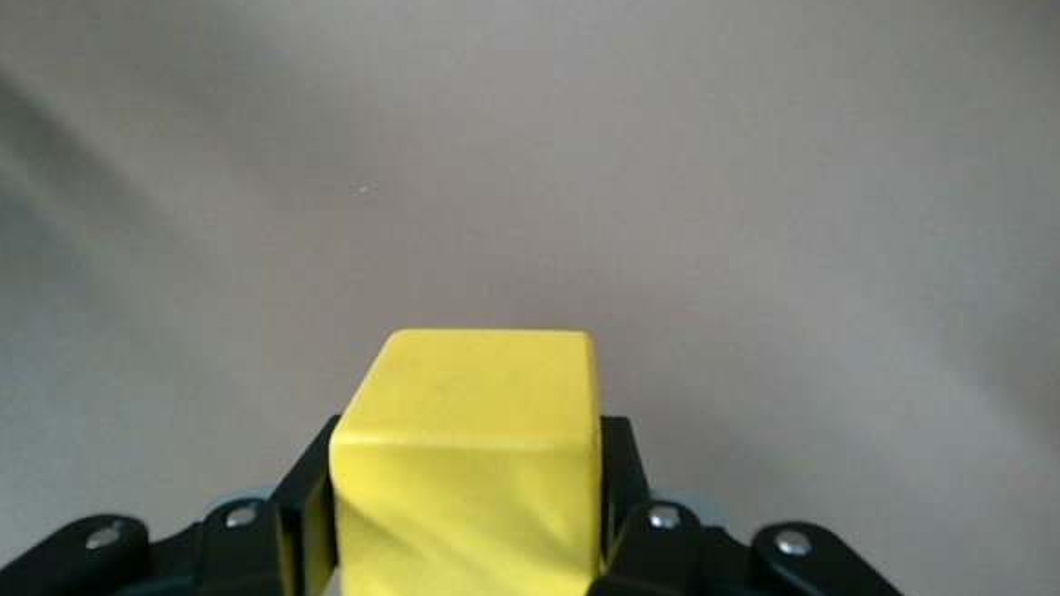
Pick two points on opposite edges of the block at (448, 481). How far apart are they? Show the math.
Physical size ≈ 4.9 cm
Opposite edges: (331, 481), (600, 481)
Size in pixels = 600 − 331 = 269 px
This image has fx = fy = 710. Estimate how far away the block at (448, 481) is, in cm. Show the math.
Depth = focal length × physical size / size in pixels = 710 × 4.9 / 269 = 12.9 cm
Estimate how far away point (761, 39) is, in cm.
35.9
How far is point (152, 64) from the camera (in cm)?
40.2
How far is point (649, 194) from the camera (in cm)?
37.6
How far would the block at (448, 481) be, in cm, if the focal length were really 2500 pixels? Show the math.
Depth = focal length × physical size / size in pixels = 2500 × 4.9 / 269 = 45.5 cm
